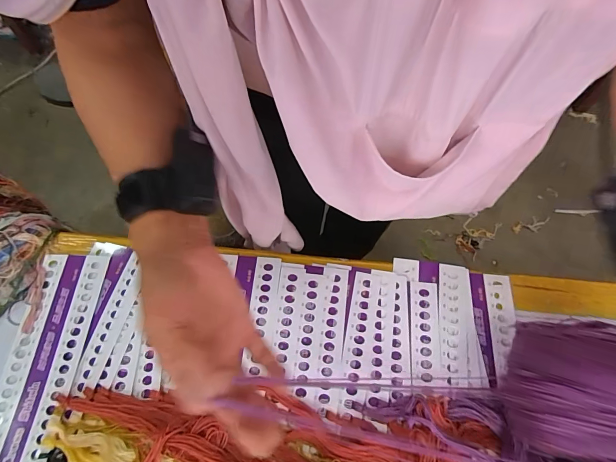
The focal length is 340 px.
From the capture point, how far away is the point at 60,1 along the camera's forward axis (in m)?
0.210

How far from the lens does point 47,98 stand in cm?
146.5

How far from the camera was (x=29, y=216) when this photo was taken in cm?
44.6

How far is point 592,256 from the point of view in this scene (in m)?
1.152

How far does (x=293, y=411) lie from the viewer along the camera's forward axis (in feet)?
1.136

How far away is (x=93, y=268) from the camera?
0.415 meters

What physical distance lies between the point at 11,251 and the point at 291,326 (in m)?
0.365

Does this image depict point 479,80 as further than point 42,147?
No

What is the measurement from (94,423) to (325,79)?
1.292 feet

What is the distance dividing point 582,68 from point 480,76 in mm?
79

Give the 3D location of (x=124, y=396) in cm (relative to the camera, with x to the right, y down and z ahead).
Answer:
(-19.5, 17.6, 35.2)

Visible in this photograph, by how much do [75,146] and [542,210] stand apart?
68.18 inches

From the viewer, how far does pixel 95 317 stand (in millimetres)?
392

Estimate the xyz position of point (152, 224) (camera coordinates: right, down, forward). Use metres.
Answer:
(-0.125, -0.005, 0.273)

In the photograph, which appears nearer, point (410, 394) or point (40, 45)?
point (410, 394)

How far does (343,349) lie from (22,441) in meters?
0.349

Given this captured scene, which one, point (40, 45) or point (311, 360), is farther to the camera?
point (40, 45)

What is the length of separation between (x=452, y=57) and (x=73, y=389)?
1.521ft

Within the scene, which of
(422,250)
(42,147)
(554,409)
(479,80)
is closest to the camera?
(479,80)

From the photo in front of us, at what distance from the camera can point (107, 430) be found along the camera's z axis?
0.337 m

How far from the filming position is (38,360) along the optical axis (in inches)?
14.69

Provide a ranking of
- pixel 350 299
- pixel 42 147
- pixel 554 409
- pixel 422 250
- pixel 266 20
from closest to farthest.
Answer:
1. pixel 266 20
2. pixel 554 409
3. pixel 350 299
4. pixel 422 250
5. pixel 42 147

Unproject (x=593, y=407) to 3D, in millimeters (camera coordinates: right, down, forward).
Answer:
(194, 121, 230)
